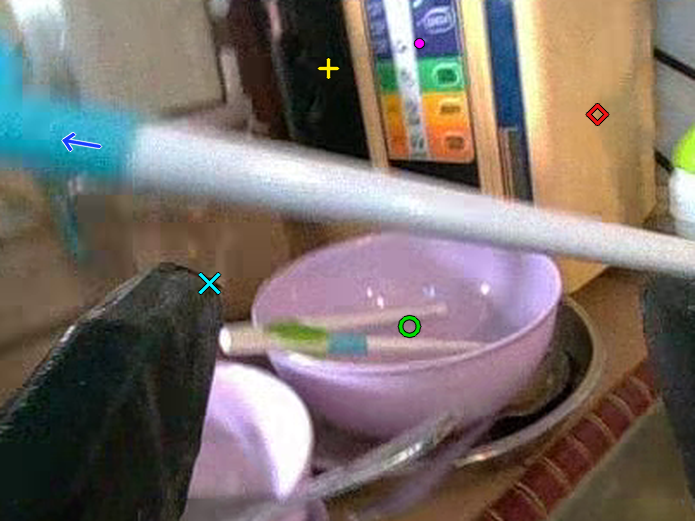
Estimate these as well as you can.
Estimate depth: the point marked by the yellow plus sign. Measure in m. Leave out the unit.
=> 0.442
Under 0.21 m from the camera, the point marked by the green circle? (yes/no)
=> no
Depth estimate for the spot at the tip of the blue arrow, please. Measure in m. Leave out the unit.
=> 0.067
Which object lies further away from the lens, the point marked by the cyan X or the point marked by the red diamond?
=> point marked by the red diamond
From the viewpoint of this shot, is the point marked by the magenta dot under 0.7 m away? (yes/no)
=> yes
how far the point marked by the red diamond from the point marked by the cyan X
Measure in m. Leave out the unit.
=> 0.322
